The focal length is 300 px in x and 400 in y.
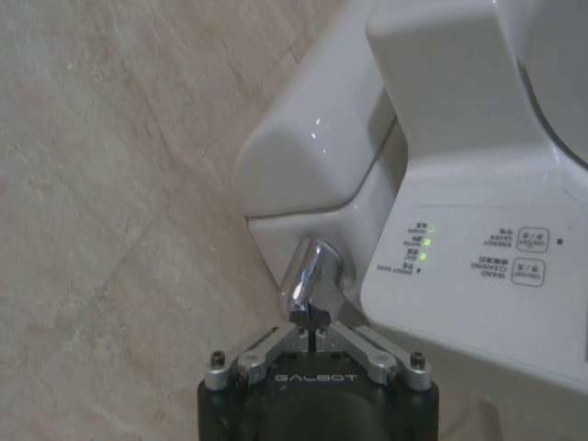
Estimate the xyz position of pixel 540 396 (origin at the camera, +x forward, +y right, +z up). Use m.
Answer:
(0.159, 0.133, -0.069)

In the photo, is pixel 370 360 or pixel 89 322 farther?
pixel 89 322

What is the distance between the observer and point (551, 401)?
155 millimetres

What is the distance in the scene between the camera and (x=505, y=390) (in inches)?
6.88

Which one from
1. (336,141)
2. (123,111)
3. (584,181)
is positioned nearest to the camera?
(584,181)

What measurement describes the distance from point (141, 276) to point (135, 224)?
0.190ft

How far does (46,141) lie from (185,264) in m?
0.22

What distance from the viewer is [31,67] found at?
0.39 metres

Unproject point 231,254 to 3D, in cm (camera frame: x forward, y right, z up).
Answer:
(52.1, -11.2, -3.6)

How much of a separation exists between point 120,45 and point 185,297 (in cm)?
30.5

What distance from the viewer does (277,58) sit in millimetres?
612

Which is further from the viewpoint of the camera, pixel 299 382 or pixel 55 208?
pixel 55 208

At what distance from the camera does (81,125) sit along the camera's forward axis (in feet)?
1.36

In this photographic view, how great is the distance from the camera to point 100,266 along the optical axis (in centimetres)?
41.4

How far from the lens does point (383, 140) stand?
13.41 inches

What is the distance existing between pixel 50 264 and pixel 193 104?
0.880ft

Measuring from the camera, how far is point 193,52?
510 mm
